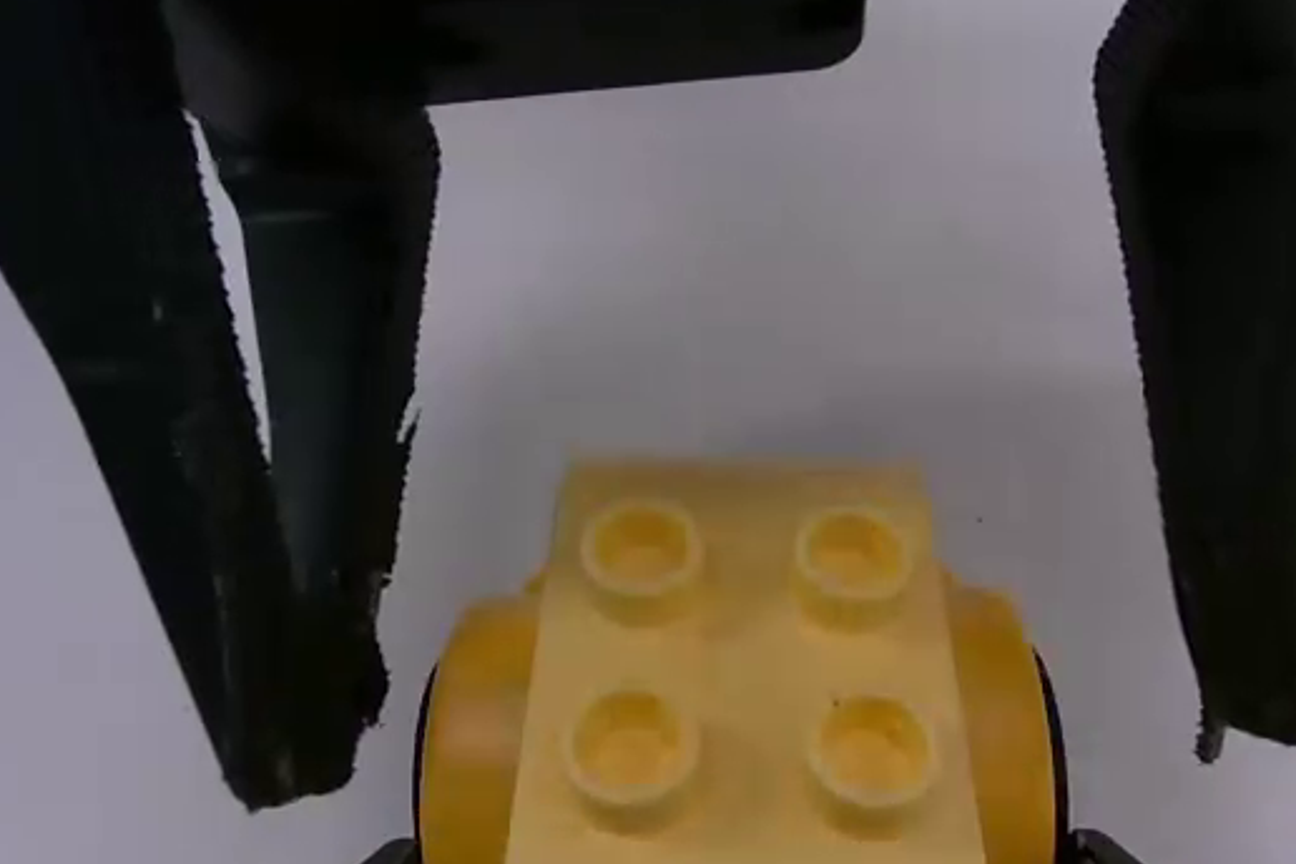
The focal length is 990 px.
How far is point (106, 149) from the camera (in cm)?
6.0
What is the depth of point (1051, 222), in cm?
19.2
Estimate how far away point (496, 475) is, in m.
0.150
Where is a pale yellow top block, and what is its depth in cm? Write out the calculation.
Location: (699, 636)
Opposite edges: (531, 688), (956, 684)
Apparent span = √((956 - 531)² + (688 - 684)²) = 425 px
Actual span ≈ 3.3 cm
Distance from the camera = focal length · actual span / apparent span = 990 · 3.3 / 425 = 7.7 cm
